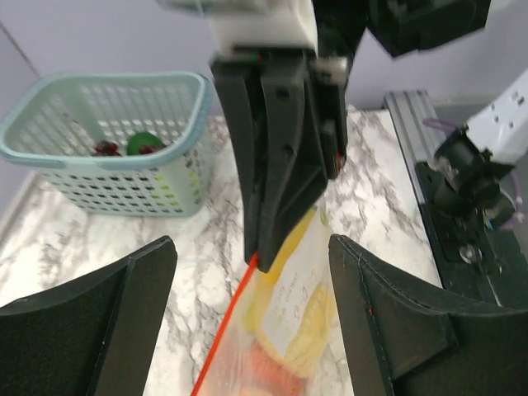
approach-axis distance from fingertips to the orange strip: 2 cm
